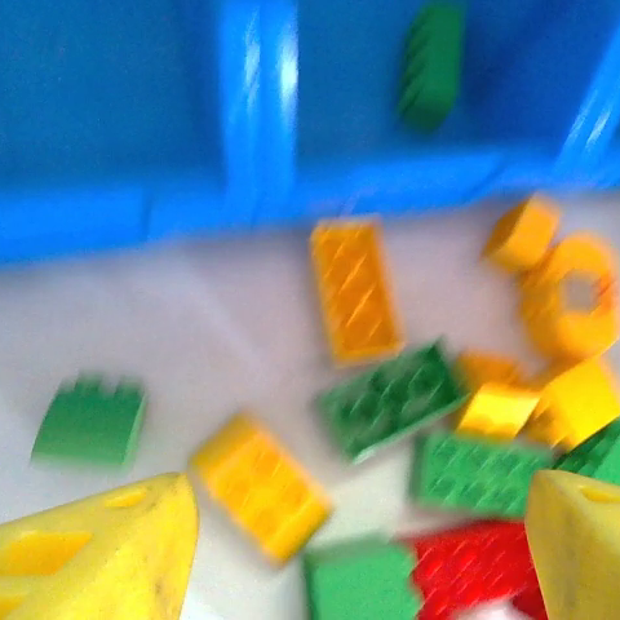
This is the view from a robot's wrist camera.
**A mislabeled point sits on the yellow brick at (x=247, y=472) although it was supposed to mark the green lego at (x=411, y=390). Is the mistake an offset to the left or right?**
left

**Pulling a string tight with the green lego at (x=411, y=390) as the anchor and the yellow brick at (x=247, y=472) as the far end, which way does it stretch in the image, right or left?**
left

